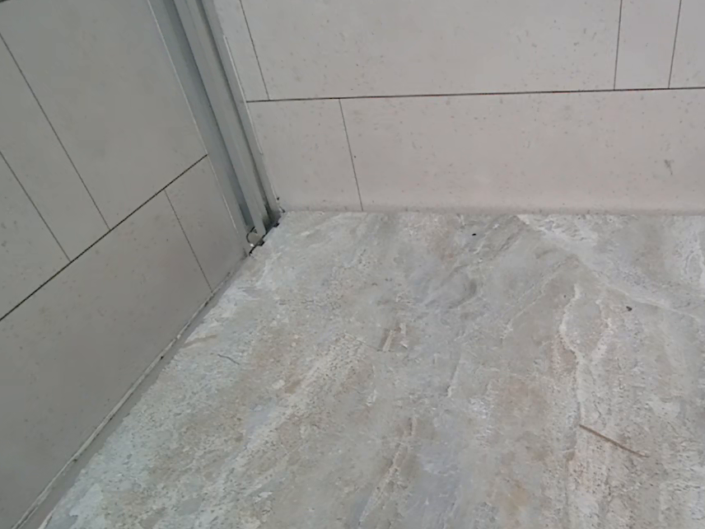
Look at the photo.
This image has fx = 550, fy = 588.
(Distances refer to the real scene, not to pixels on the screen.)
How far are pixel (x=296, y=20) and pixel (x=399, y=502) from each other? A rough figure will do. Answer in a sentence. Going straight from pixel (x=296, y=20) to pixel (x=399, y=502) covers 35 cm.
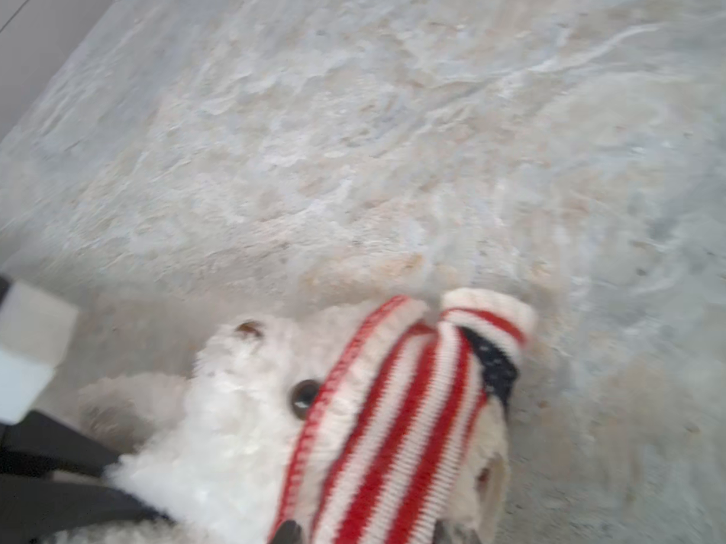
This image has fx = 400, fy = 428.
How far are pixel (x=263, y=101) and pixel (x=388, y=374) from each other? A rough figure will do. Answer in a sentence. Going straight from pixel (x=263, y=101) to pixel (x=388, y=374) covers 33 cm.
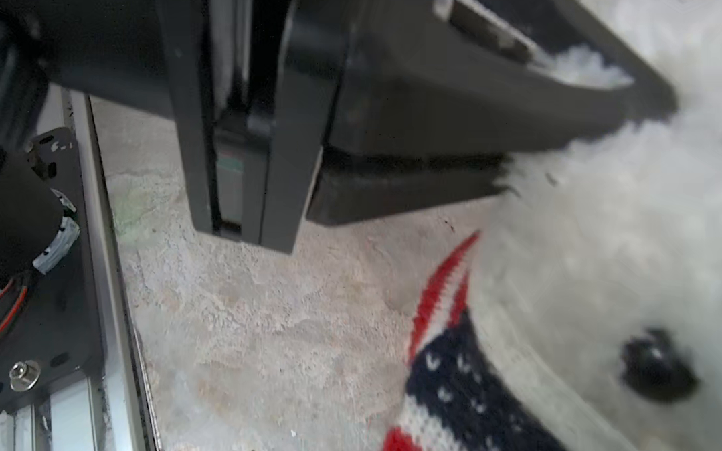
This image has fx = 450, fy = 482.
How far are pixel (x=557, y=241) and pixel (x=156, y=383) from each other? A rough figure will do. Answer in a sentence. Going straight from pixel (x=557, y=241) to pixel (x=156, y=383) covers 22 cm.
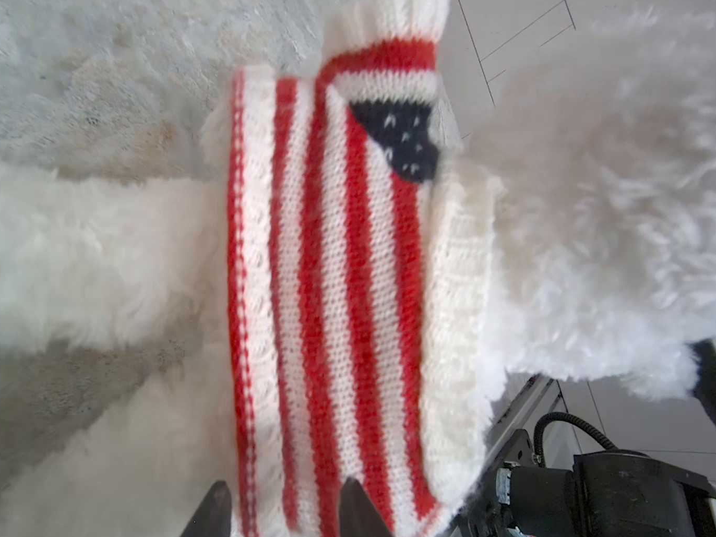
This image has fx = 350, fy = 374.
How far are pixel (x=551, y=498) and pixel (x=558, y=162) from each other? A rough figure will do. Answer in a sentence. Going straight from pixel (x=551, y=498) to pixel (x=558, y=162) covers 37 cm.
